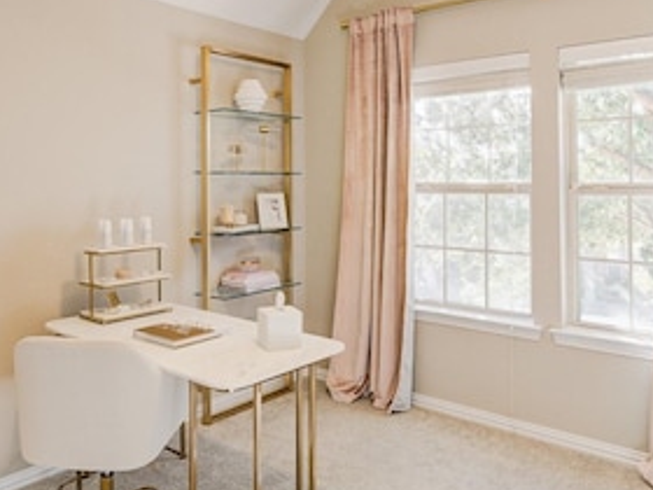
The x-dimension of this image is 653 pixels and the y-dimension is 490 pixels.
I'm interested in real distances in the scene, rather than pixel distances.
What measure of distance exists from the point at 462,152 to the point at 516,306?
929 millimetres

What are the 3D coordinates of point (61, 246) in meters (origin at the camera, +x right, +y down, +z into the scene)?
(-1.28, -0.01, 2.76)

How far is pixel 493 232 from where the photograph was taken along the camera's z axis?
348 centimetres

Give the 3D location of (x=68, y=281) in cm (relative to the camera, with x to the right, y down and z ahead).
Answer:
(-125, 16, 280)

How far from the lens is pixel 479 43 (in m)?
3.30

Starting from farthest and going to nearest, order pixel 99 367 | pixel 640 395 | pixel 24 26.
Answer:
1. pixel 640 395
2. pixel 24 26
3. pixel 99 367

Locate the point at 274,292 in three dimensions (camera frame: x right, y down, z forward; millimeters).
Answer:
(-359, 286, 3855)

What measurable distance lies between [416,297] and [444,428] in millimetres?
757

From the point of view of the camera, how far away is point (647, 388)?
2.97 metres

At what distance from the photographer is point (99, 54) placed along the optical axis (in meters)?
2.82

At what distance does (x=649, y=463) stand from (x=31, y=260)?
2.96 m

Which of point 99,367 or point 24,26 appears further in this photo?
point 24,26

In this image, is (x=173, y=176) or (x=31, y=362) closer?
(x=31, y=362)

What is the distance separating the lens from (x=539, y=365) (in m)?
3.28

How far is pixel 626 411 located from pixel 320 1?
2.96 m

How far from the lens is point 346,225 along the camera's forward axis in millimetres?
3767

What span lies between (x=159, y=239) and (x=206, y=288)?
391 millimetres

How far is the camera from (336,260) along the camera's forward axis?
399 cm

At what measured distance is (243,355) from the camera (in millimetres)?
2192

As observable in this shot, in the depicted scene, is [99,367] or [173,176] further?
[173,176]

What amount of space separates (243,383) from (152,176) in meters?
1.65

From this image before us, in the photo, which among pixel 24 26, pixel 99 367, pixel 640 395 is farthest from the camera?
pixel 640 395

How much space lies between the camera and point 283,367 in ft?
6.87
